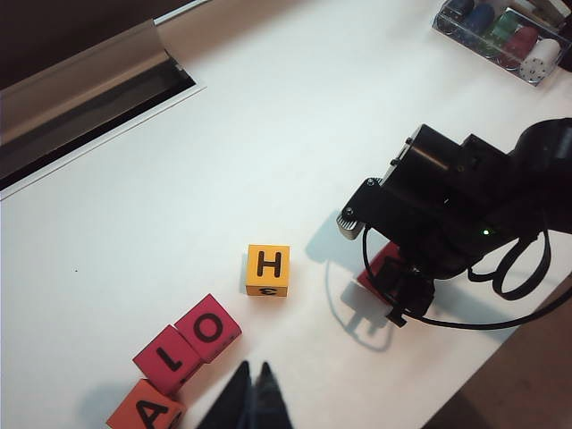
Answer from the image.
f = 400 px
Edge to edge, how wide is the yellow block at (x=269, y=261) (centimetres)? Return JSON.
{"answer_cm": 4.9}

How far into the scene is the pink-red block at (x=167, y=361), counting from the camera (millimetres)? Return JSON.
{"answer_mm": 434}

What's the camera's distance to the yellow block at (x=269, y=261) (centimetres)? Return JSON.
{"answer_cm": 48.1}

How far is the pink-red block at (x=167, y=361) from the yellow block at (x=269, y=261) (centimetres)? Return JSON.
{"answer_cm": 15.3}

